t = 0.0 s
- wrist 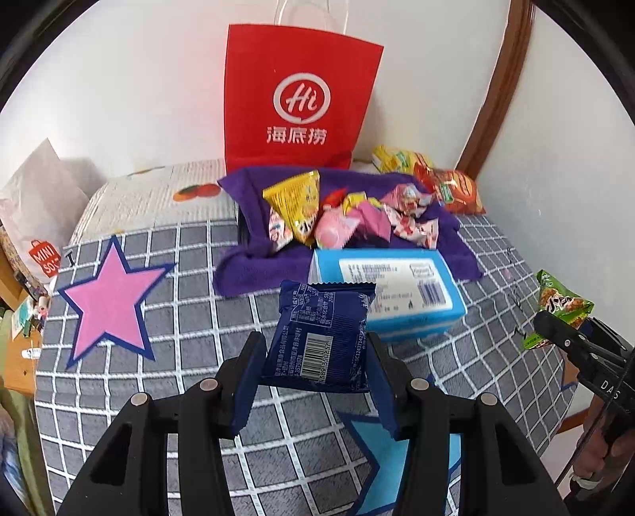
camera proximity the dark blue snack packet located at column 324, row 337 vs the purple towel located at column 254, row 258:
The dark blue snack packet
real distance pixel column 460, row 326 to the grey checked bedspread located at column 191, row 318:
32cm
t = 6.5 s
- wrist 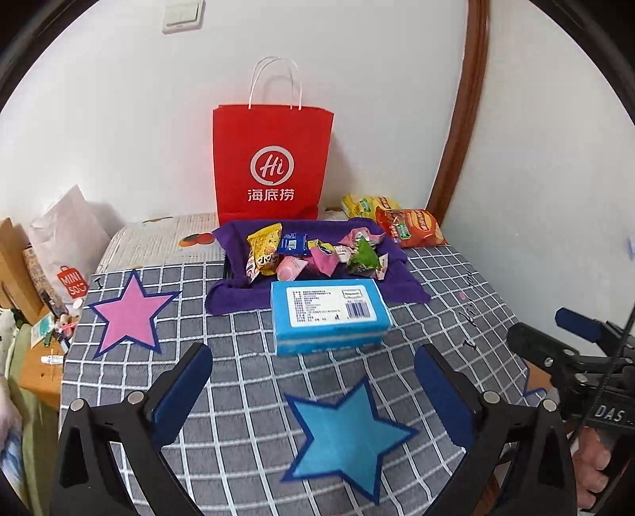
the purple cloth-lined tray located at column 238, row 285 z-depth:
36cm
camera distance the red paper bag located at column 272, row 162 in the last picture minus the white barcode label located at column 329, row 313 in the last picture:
12cm
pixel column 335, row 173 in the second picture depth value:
61cm
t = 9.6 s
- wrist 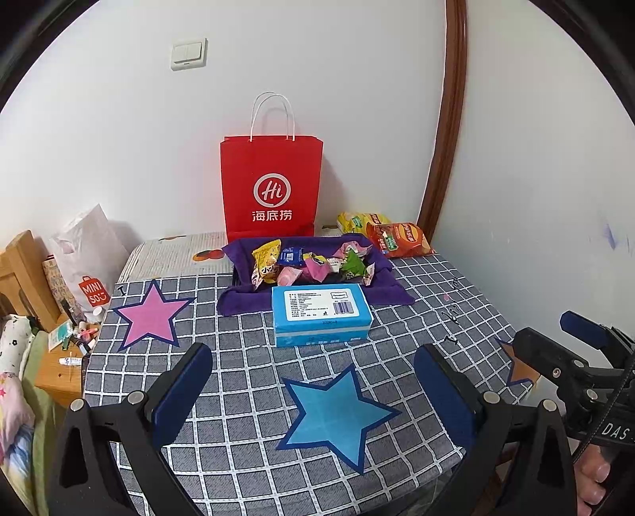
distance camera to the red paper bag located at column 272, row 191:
52cm
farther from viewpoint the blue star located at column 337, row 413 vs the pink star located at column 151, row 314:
The pink star
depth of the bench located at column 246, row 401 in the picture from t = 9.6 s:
30cm
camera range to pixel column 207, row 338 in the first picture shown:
22cm
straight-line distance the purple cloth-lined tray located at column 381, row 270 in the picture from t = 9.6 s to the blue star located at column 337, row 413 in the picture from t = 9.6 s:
33cm
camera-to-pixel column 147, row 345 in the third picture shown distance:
34cm
